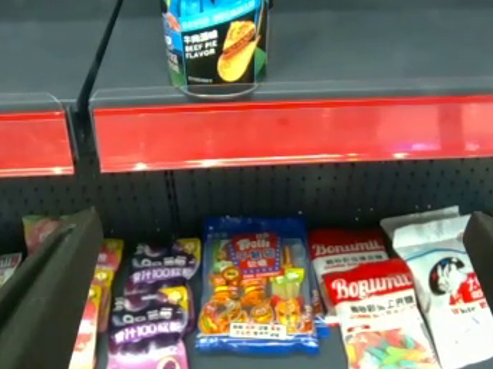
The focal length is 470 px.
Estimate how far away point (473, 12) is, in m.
0.40
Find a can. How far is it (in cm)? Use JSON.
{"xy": [214, 10], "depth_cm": 26.5}
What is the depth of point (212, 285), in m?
0.67
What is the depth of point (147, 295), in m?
0.69
